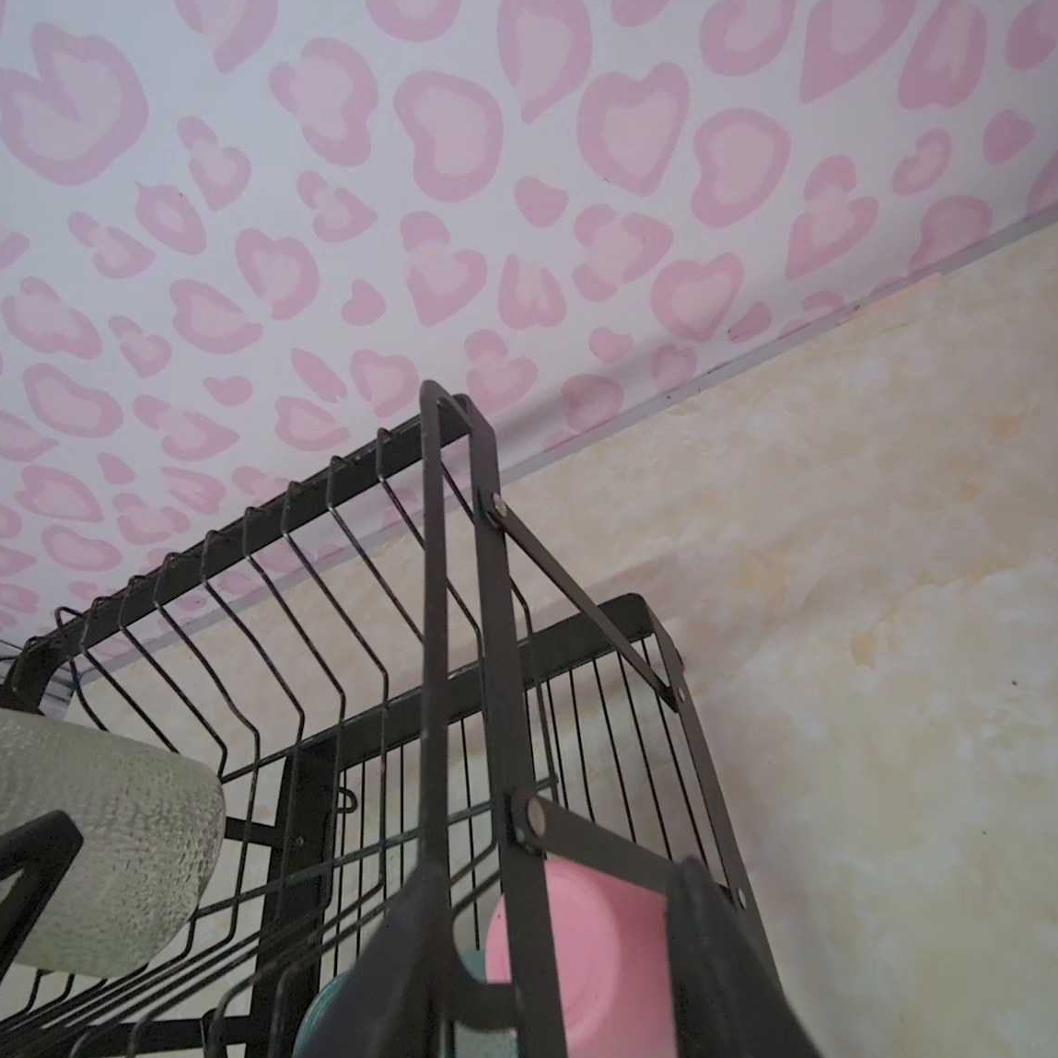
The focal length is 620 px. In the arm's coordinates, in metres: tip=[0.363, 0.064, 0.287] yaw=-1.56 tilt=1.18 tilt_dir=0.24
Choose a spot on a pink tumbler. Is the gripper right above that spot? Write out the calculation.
Pink tumbler: at (612, 958)
Spot straight below the gripper: (831, 994)
Error right in the image ≈ -0.053 m
Error up in the image ≈ 0.007 m
Image right, in the arm's axes = (cos(yaw), sin(yaw)) = (cos(-1.56), sin(-1.56)) = (0.011, -1.000)
Image up, in the arm's axes = (-sin(yaw), cos(yaw)) = (1.000, 0.011)
Move = error right × image right + error up × image up = -0.053 × (0.011, -1.000) + 0.007 × (1.000, 0.011) = (0.006, 0.053) m
New position = tip + move = (0.363, 0.064) + (0.006, 0.053) = (0.369, 0.117) m
Length of the move = √(0.006² + 0.053²) = 0.053 m
Lined up (within 0.02 m)? 0.053 ≥ 0.02, so no
